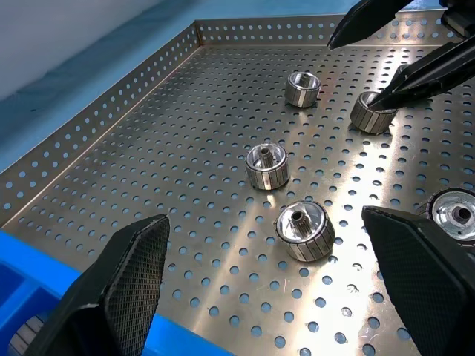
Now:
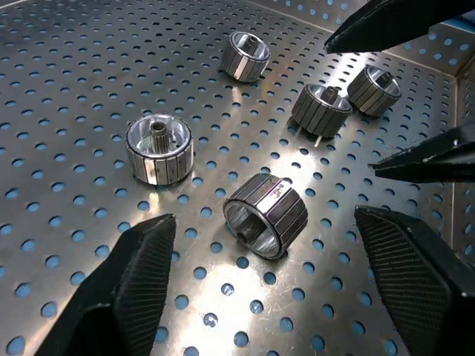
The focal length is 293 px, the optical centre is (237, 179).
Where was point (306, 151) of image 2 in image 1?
[368, 142]
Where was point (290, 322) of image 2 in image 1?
hidden
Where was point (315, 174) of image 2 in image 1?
[380, 156]
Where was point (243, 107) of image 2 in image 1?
[311, 125]
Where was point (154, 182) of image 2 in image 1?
[269, 187]
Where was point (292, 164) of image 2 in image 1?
[360, 153]
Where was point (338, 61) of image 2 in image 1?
[376, 67]
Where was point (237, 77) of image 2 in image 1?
[300, 105]
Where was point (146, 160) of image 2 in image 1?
[263, 173]
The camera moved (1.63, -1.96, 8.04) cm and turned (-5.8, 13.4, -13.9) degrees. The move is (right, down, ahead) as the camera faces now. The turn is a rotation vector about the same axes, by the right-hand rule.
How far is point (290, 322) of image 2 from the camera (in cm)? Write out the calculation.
In image 1: hidden, so can't triangulate
Depth ≈ 12.9 cm
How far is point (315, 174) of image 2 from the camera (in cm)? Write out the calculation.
In image 1: (380, 156)
Lens distortion: small
Without the rotation = (380, 156) rotated by (5.8, -13.4, 13.9) degrees = (308, 154)
Shift in y = 154 − 174 = -20 px
Pixels from centre = 154 − 179 = -25 px
Depth = (focal length × move down − pixels from centre × move ahead) / shift = (293 × (-1.96) − (-25) × 8.04) / (-20) = (-574.28 − (-201)) / (-20) = -373.28 / (-20) = 18.7 cm
